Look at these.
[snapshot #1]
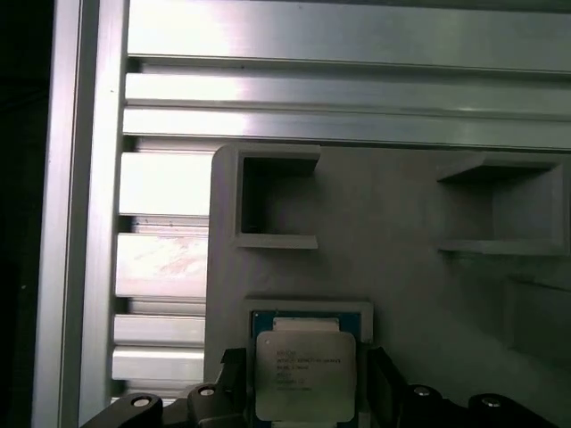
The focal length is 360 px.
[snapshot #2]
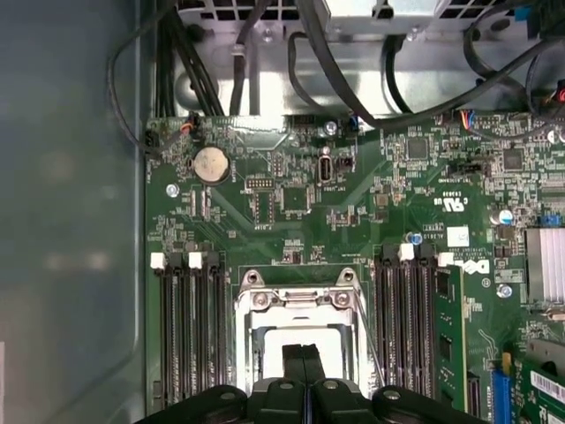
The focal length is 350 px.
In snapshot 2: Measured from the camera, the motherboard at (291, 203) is 20.7 centimetres away.
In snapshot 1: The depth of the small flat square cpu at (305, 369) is 15.0 centimetres.
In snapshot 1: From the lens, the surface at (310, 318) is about 15.5 centimetres away.
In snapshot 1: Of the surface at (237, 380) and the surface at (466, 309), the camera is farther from the surface at (466, 309).
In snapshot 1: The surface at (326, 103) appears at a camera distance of 17.7 centimetres.
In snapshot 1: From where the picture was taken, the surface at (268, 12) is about 17.8 centimetres away.
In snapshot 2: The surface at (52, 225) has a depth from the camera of 12.5 centimetres.
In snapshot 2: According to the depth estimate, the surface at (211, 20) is 21.7 centimetres from the camera.
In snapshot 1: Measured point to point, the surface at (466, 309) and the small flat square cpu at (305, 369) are 8.2 centimetres apart.
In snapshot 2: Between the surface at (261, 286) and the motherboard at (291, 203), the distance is 5.1 centimetres.
